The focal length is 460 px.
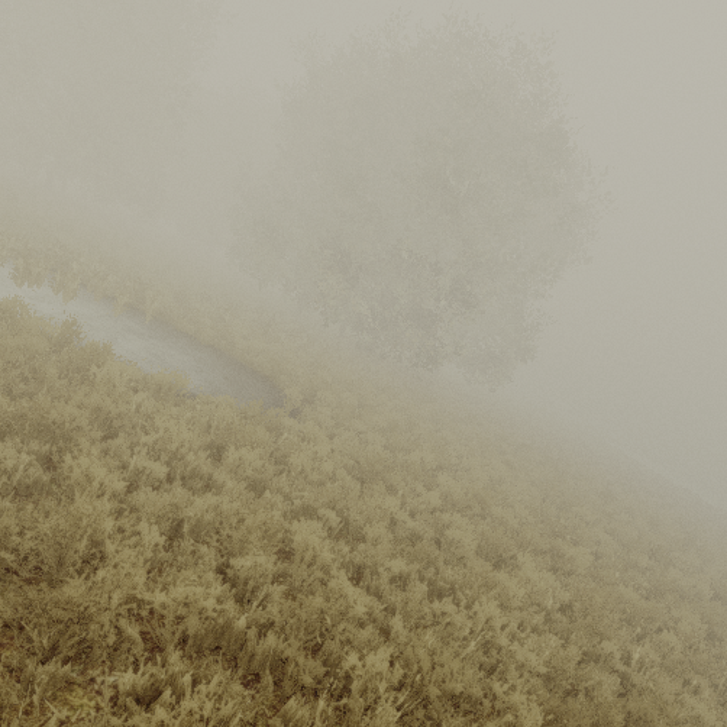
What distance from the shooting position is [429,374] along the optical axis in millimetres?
30839

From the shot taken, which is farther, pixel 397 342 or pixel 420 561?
pixel 397 342

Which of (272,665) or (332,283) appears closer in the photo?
(272,665)

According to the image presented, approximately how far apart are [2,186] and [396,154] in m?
18.7

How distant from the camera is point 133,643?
11.2 ft

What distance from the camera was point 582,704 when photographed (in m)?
4.41

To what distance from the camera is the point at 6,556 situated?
11.7 feet

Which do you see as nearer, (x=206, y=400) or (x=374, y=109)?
(x=206, y=400)

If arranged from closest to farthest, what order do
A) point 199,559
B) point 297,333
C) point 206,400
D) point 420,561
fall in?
point 199,559
point 420,561
point 206,400
point 297,333

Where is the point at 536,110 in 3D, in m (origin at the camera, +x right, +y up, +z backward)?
(8.47, 12.15, -23.14)

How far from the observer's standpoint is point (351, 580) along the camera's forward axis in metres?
5.69

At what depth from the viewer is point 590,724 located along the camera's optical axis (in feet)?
13.6

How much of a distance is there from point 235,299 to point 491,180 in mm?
13587

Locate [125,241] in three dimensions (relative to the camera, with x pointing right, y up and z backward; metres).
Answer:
(-11.76, 5.96, -24.34)

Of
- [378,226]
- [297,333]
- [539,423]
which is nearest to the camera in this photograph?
[297,333]

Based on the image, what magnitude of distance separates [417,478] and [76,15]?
31.3 m

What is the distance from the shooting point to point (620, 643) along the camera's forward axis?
257 inches

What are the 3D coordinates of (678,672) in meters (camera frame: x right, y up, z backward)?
(4.92, -4.83, -6.59)

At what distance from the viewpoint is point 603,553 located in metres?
10.6

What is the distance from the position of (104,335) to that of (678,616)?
43.9 feet

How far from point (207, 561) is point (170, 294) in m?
13.5
